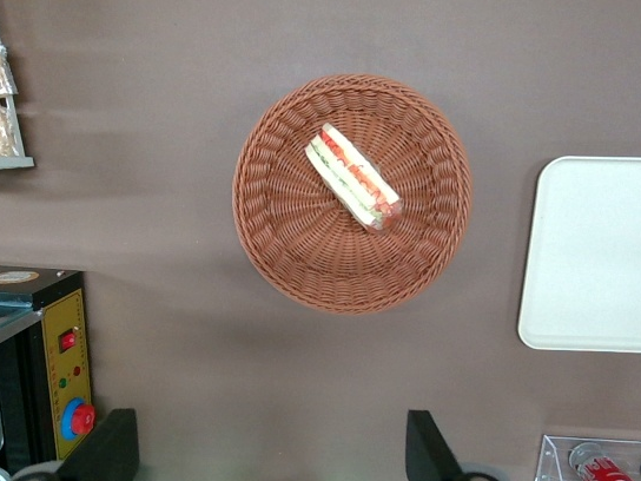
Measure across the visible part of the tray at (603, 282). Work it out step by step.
Actual span: about 26.8 cm
Edge pixels: (600, 350), (604, 158)
Span in pixels = sqrt((604 - 600)^2 + (350 - 158)^2) = 192 px
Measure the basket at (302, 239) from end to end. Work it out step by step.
Actual span: about 29.0 cm
Edge pixels: (352, 74), (352, 313)
Span in pixels = 313 - 74 = 239 px
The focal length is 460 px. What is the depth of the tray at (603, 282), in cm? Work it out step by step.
Distance from the camera = focal length * actual span / span in pixels = 460 * 26.8 / 192 = 64.2 cm
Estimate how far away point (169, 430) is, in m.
0.724
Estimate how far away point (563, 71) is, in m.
0.562
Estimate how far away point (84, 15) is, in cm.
57.9
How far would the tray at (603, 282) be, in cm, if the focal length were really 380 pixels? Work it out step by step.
Distance from the camera = focal length * actual span / span in pixels = 380 * 26.8 / 192 = 53.0 cm
